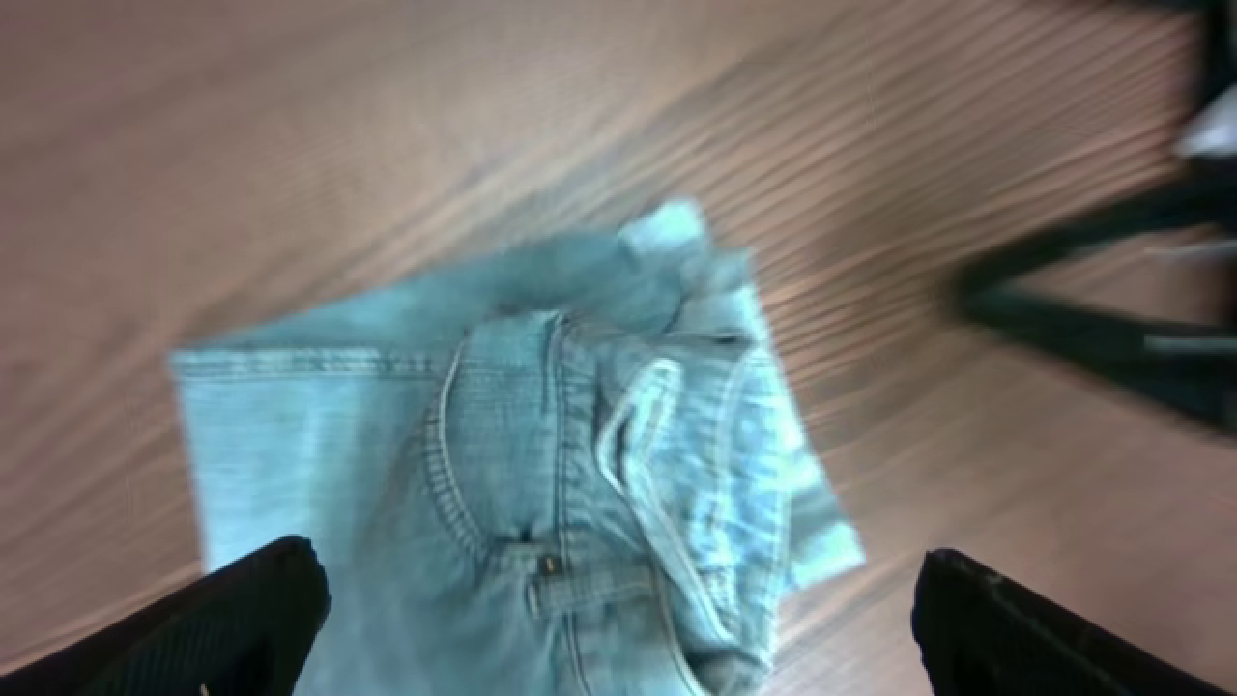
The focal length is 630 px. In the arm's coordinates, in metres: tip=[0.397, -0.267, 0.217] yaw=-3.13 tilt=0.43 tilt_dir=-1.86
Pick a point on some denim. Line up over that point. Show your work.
Denim: at (509, 424)
Spot straight below the gripper: (562, 404)
Error right in the image ≈ -0.024 m
Error up in the image ≈ -0.010 m
Image right, in the arm's axes = (cos(yaw), sin(yaw)) = (cos(-3.13), sin(-3.13)) = (-1.000, -0.012)
Image up, in the arm's axes = (-sin(yaw), cos(yaw)) = (0.012, -1.000)
Move = error right × image right + error up × image up = -0.024 × (-1.000, -0.012) + (-0.010) × (0.012, -1.000) = (0.024, 0.010) m
Target = tip + move = (0.397, -0.267) + (0.024, 0.010) = (0.421, -0.257) m
Distance to move = √(0.024² + 0.010²) = 0.026 m
Lined up already (within 0.02 m)? 0.026 ≥ 0.02, so no
